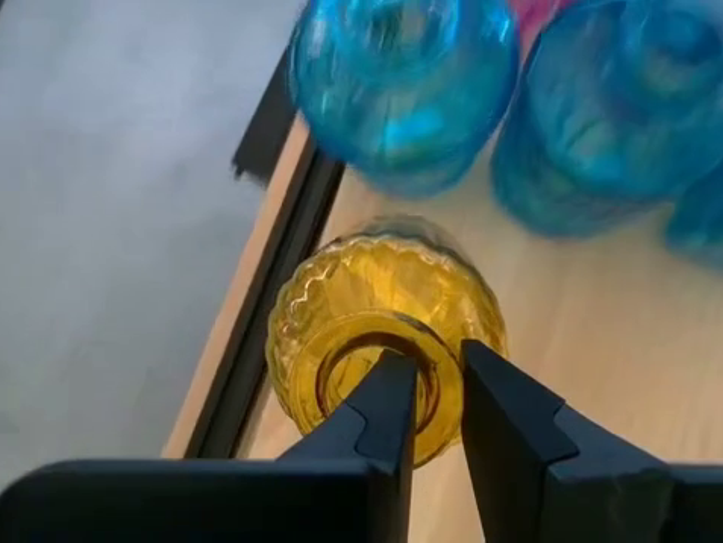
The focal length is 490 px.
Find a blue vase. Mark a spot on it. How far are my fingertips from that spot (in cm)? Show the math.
Where the fingertips would meet: pixel (433, 360), depth ≈ 11.0 cm
Blue vase: pixel (402, 59), depth ≈ 13.2 cm
Ahead = object depth - fingertip depth = 13.2 - 11.0 = 2.2 cm
Right of the fingertips ≈ -0.6 cm
Down from the fingertips ≈ -7.7 cm
Total distance = sqrt(ahead^2 + right^2 + down^2) = sqrt(2.2^2 + (-0.6)^2 + (-7.7)^2) = 8.0 cm
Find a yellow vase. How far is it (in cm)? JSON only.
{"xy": [388, 291], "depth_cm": 10.2}
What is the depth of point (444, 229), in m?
0.215
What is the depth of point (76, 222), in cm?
116.0
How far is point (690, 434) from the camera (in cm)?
19.9
